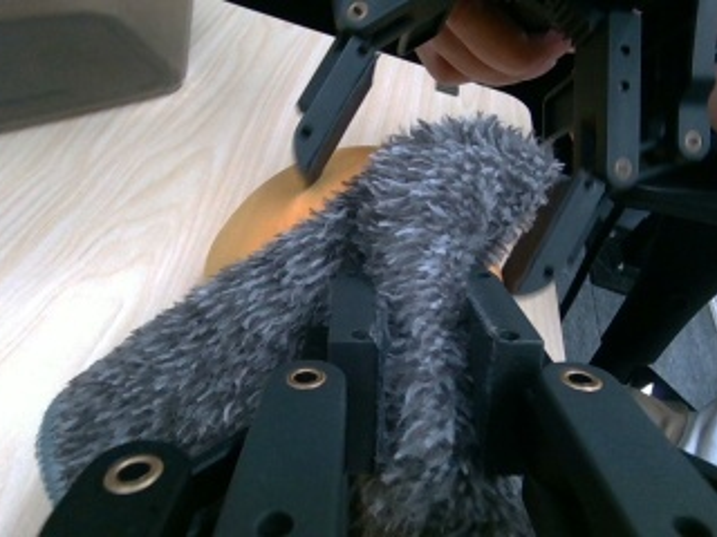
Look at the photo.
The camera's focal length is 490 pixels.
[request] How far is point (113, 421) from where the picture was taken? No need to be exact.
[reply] Approx. 10 centimetres
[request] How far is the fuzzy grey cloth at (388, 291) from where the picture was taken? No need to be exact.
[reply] Approx. 9 centimetres
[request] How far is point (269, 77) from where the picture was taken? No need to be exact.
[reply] Approx. 38 centimetres
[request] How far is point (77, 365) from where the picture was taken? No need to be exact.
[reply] Approx. 20 centimetres
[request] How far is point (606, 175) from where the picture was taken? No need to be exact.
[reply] Approx. 14 centimetres
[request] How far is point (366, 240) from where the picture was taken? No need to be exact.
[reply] Approx. 10 centimetres
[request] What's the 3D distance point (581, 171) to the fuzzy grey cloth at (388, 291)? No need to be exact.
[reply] Approx. 8 centimetres
